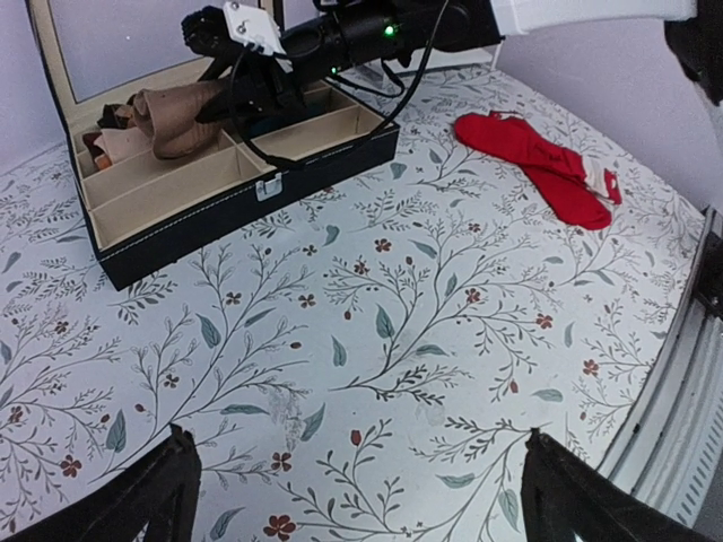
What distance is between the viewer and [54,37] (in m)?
0.303

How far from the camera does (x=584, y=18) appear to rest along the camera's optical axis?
22.8 cm

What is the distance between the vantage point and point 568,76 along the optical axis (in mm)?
633

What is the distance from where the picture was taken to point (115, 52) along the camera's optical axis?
37.8 cm

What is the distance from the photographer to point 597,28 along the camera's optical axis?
1.741 ft

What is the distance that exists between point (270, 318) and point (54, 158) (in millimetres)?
422

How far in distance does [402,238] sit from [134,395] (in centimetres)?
27.5

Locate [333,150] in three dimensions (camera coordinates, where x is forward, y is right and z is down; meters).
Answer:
(0.374, -0.024, -0.115)

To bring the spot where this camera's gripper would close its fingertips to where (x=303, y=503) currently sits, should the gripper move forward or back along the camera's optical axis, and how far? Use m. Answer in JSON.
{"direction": "forward", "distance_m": 0.124}

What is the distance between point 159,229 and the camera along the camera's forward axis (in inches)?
11.53

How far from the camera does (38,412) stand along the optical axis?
0.221 m

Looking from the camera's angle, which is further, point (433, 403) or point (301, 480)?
point (433, 403)

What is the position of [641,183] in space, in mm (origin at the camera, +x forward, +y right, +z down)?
(505, 465, -135)

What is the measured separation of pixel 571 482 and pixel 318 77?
0.332 meters

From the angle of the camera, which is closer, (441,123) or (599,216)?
(599,216)

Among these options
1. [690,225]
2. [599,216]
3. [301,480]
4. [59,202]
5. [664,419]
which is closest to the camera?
[301,480]

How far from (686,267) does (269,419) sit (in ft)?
1.783

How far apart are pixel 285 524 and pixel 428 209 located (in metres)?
0.321

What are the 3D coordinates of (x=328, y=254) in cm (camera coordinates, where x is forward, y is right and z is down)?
(34.9, -2.7, -1.0)

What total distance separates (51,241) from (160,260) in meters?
0.159

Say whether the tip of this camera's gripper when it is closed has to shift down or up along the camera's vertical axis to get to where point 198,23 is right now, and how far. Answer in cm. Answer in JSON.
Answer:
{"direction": "up", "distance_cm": 21.9}

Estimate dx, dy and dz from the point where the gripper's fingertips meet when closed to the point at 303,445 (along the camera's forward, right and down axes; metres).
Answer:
(0.149, -0.037, 0.072)

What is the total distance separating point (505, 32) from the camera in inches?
9.99

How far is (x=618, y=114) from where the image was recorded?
58.9cm

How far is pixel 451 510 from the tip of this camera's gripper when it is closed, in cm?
18.3

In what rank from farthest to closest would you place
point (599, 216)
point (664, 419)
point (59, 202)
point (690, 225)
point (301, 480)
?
point (690, 225), point (599, 216), point (59, 202), point (664, 419), point (301, 480)

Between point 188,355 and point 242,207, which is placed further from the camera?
point 242,207
